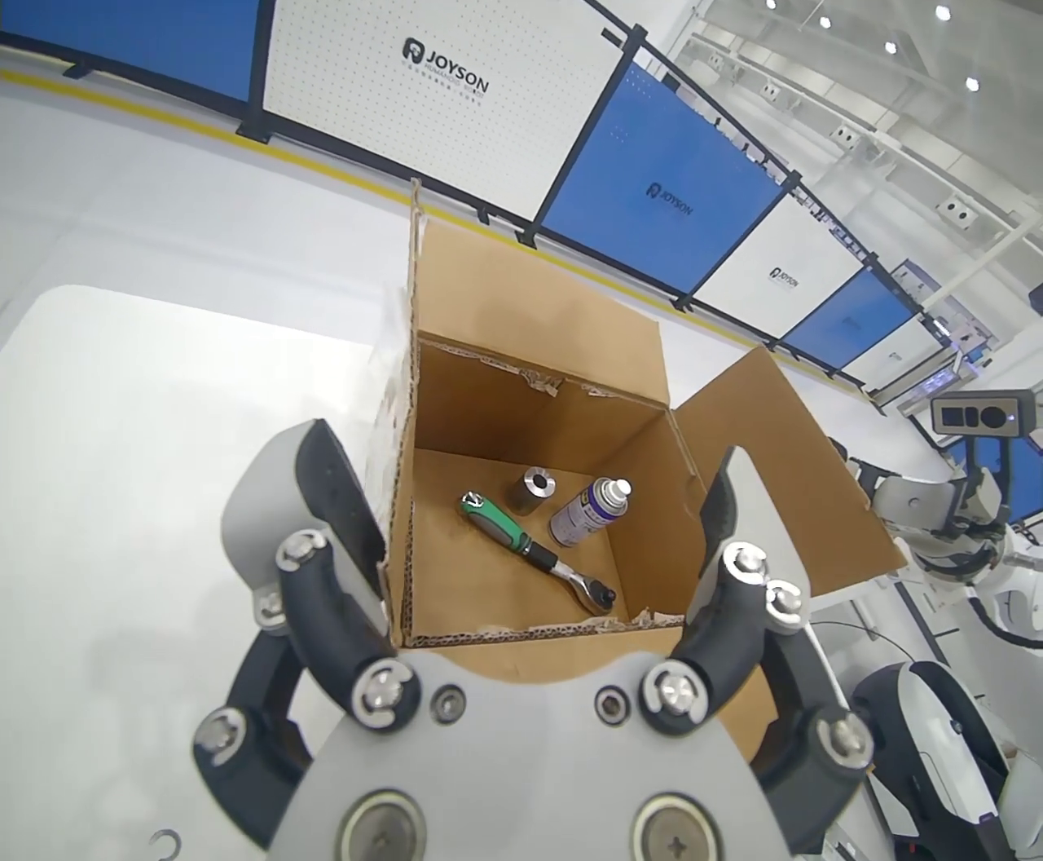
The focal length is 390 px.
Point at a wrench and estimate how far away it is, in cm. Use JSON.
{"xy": [527, 549], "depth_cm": 42.1}
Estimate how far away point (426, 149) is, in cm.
199.3
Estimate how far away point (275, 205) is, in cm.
156.6
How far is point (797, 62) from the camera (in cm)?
464.2
